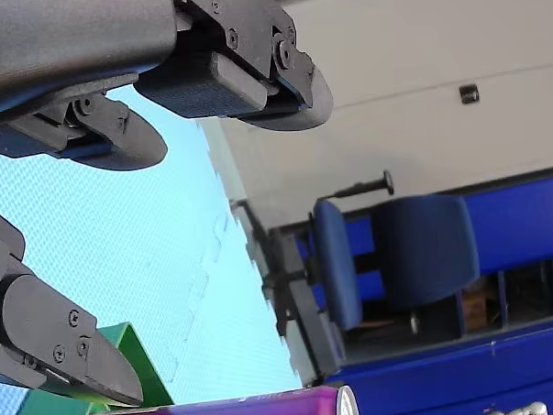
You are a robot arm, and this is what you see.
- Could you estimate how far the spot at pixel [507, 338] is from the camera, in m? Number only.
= 2.53
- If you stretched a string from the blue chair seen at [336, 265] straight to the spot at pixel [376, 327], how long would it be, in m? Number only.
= 1.10
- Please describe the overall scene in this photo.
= The view appears tilted, with dark gripper fingers in the foreground above a light blue textured surface. A green object and part of a purple cylindrical object are visible near the bottom edge. Beyond them are a blue chair, blue panels and a pale floor.
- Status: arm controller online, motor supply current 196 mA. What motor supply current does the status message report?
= 196 mA
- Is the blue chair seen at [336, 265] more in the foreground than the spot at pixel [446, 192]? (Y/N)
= Y
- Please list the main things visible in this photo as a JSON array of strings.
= ["dark grey gripper fingers", "light blue textured mat", "green object", "purple cylindrical object", "blue chair", "blue panels", "pale floor"]
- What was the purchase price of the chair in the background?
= The photo cannot show that.
